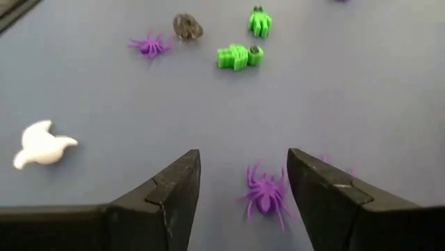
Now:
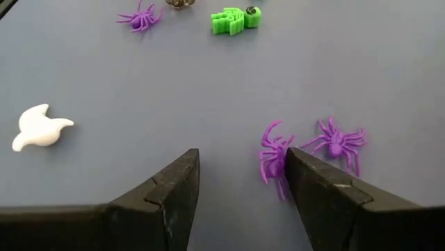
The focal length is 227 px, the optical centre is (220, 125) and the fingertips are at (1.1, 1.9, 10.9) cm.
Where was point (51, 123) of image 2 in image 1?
[55, 142]
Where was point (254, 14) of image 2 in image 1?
[257, 54]
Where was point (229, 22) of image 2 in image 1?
[234, 59]
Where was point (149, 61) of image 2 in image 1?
[156, 87]
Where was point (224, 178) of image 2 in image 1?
[215, 209]
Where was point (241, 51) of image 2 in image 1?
[243, 85]
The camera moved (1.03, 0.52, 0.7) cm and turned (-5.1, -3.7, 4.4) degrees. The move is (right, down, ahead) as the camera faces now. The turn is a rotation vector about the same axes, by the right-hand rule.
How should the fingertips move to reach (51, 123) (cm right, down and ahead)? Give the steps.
Match in image 1: (55, 142)
Lens distortion: small
With the camera's turn undone = (55, 142) rotated by (5.1, 3.7, -4.4) degrees = (78, 133)
Shift in x = 78 - 51 = 27 px
Pixels from centre = 78 - 220 = -142 px
Depth = (focal length * move right - pixels from centre * move ahead) / shift = (227 * 1.03 - (-142) * 0.7) / 27 = (233.81 - (-99.4)) / 27 = 333.21 / 27 = 12.3 cm
Right of the camera = (x - centre x) * depth / focal length = (51 - 220) * 12.3 / 227 = -9.2 cm
Down from the camera = (y - centre y) * depth / focal length = (123 - 125) * 12.3 / 227 = -0.1 cm
Offset = (right, down, depth) - fingertips = (-9.2, -0.1, 12.3) - (1.1, 1.9, 10.9) = (-10.3, -2.0, 1.4) cm
Would closing now pinch that exact spot? no
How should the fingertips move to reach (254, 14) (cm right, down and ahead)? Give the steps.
Match in image 1: (257, 54)
Lens distortion: small
With the camera's turn undone = (257, 54) rotated by (5.1, 3.7, -4.4) degrees = (267, 27)
Shift in x = 267 - 254 = 13 px
Pixels from centre = 267 - 220 = 47 px
Depth = (focal length * move right - pixels from centre * move ahead) / shift = (227 * 1.03 - 47 * 0.7) / 13 = (233.81 - 32.9) / 13 = 200.91 / 13 = 15.5 cm
Right of the camera = (x - centre x) * depth / focal length = (254 - 220) * 15.5 / 227 = 2.3 cm
Down from the camera = (y - centre y) * depth / focal length = (14 - 125) * 15.5 / 227 = -7.6 cm
Offset = (right, down, depth) - fingertips = (2.3, -7.6, 15.5) - (1.1, 1.9, 10.9) = (1.2, -9.5, 4.6) cm
Would closing now pinch that exact spot? no
